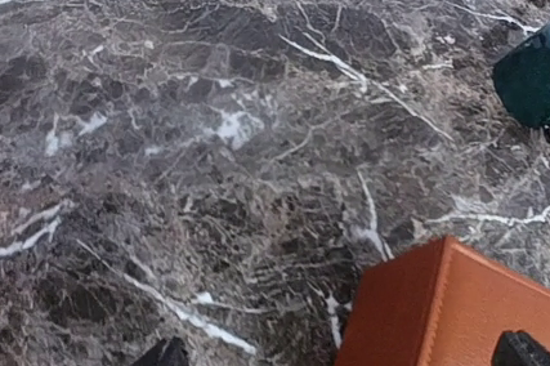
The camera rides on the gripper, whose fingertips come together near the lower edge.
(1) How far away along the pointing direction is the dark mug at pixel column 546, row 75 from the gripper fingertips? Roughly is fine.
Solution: 0.32 m
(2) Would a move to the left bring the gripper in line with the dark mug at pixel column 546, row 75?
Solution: No
